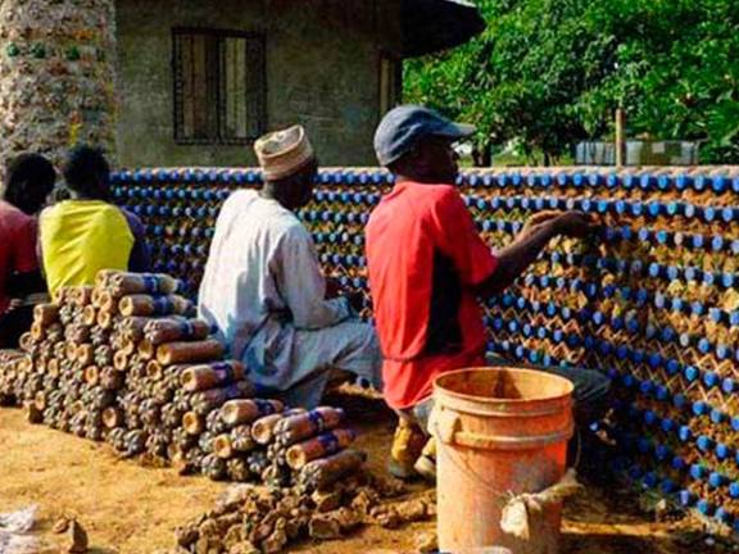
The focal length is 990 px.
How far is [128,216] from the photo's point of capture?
659 cm

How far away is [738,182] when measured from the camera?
384cm

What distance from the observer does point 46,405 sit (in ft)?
19.2

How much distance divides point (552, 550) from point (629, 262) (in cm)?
139

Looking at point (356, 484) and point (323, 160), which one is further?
point (323, 160)

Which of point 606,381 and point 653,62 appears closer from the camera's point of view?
point 606,381

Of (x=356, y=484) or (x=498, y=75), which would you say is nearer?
(x=356, y=484)

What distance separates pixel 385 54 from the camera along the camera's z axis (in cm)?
1472

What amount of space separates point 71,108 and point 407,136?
4392mm

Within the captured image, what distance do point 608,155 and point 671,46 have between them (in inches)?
199

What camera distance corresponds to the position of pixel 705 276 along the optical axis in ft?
13.2

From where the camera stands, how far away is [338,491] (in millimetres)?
4413

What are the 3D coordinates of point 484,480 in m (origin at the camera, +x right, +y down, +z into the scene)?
(0.42, 0.74, 3.61)

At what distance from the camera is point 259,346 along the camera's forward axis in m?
5.24

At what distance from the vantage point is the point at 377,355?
5177 millimetres

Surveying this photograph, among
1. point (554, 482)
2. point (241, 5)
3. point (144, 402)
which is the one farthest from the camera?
point (241, 5)

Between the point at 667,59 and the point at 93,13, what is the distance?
14.7 ft

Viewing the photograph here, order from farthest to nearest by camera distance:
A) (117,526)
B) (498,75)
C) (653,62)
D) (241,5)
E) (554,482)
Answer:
(498,75) > (241,5) > (653,62) > (117,526) > (554,482)

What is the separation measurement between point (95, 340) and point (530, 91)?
1405 cm

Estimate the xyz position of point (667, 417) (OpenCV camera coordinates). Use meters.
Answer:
(1.30, 0.61, 4.29)

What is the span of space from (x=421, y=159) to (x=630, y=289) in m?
1.10

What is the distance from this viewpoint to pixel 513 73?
766 inches

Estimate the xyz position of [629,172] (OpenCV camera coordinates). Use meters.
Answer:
(1.15, -0.46, 4.36)
